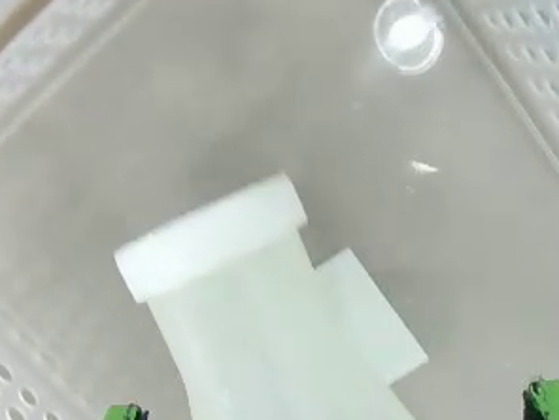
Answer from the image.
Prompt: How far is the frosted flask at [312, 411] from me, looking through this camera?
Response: It's 16.9 centimeters away.

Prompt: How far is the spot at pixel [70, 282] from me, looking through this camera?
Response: It's 21.8 centimeters away.

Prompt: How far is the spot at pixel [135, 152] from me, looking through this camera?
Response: It's 20.5 centimeters away.

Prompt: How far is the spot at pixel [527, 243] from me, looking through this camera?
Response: It's 21.5 centimeters away.

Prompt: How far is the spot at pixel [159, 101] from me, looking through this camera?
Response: It's 20.1 centimeters away.

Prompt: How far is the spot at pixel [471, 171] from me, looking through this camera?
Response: It's 20.8 centimeters away.

